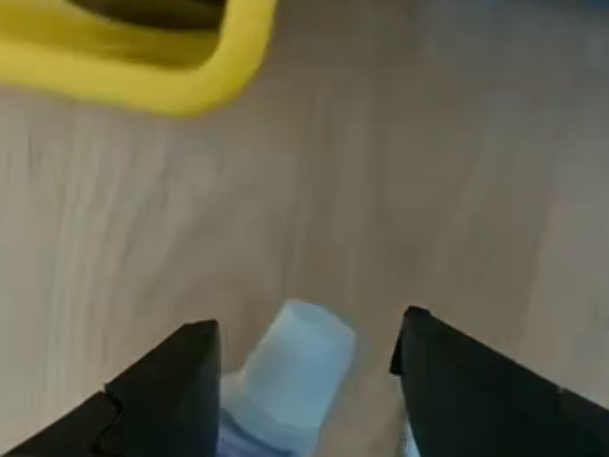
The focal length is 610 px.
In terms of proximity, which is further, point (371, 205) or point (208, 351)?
point (371, 205)

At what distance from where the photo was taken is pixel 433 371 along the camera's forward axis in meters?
0.091

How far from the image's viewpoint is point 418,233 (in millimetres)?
119

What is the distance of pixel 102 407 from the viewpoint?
68mm

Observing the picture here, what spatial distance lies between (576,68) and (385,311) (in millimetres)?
57

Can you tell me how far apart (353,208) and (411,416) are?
40mm

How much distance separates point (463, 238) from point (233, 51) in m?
0.071

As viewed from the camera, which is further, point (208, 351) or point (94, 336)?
point (94, 336)

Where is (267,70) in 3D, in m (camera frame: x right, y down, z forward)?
(-0.007, -0.030, 0.114)

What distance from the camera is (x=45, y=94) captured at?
0.115 m

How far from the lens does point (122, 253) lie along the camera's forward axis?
0.120 meters

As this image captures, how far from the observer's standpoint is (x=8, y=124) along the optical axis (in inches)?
4.57

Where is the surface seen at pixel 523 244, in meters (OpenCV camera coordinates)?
(0.041, 0.003, 0.119)

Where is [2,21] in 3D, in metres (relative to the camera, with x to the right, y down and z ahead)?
(-0.058, -0.040, 0.111)

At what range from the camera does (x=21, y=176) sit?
118mm

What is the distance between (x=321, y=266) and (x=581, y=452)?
64mm

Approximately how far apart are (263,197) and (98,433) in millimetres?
64

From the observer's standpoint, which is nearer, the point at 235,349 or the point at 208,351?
the point at 208,351

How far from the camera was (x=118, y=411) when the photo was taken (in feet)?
0.220

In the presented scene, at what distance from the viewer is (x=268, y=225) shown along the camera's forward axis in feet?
0.390

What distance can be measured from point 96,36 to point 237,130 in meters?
0.032
